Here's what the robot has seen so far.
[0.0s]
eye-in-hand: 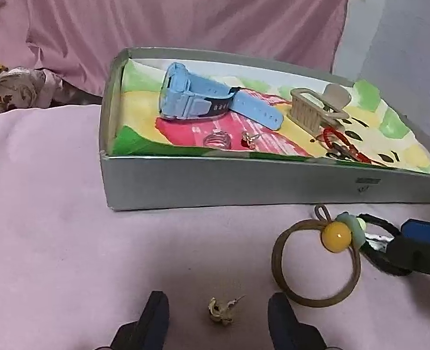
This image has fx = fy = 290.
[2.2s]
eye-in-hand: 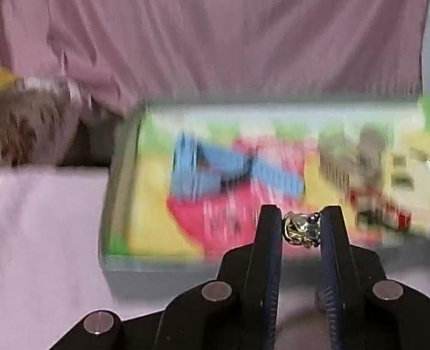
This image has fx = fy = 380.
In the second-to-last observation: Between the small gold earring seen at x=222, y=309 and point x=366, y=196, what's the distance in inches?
5.4 in
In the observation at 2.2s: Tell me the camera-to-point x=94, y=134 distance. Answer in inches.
53.1 in
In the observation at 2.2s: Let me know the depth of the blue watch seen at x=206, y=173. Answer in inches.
11.2 in
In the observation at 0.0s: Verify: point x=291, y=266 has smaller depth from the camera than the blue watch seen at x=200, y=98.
yes
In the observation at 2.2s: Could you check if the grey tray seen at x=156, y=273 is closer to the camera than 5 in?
no
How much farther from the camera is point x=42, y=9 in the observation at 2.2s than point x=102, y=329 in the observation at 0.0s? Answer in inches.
38.9 in
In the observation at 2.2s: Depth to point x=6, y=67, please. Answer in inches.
45.6 in
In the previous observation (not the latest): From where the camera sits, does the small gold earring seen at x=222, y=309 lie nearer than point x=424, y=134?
yes
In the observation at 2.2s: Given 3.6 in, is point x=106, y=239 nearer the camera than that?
no
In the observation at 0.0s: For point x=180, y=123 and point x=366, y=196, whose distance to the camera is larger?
point x=180, y=123
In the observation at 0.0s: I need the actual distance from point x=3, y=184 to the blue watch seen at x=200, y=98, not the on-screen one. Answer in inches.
6.1 in
